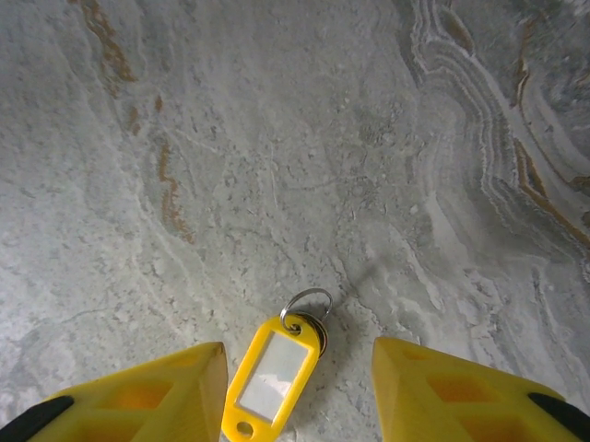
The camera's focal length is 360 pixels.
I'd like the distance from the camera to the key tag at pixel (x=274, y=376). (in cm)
11.8cm

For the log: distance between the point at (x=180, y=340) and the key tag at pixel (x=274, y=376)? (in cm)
3.4cm

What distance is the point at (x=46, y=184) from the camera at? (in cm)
11.6cm

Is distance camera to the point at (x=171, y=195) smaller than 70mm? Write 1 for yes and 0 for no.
0

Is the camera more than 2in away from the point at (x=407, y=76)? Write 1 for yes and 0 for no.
1

